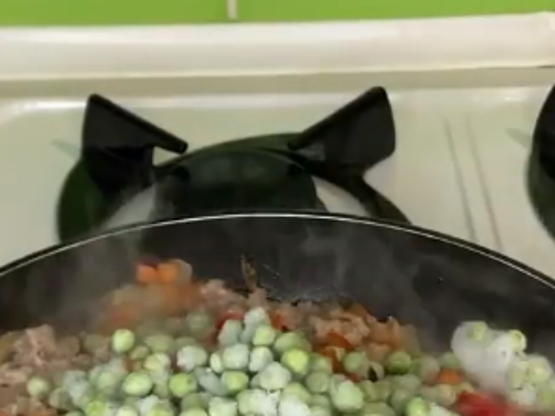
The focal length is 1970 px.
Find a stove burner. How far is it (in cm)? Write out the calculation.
Position in the image: (224, 166)
Edges: (66, 181), (394, 151)
Size in the image = √((394 − 66)² + (181 − 151)²) = 329 px
Physical size ≈ 12.9 cm
Distance = focal length × physical size ÷ size in the image = 1970 × 12.9 ÷ 329 = 77.2 cm
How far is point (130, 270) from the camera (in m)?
0.694
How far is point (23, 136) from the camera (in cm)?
82.4
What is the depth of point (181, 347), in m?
0.675
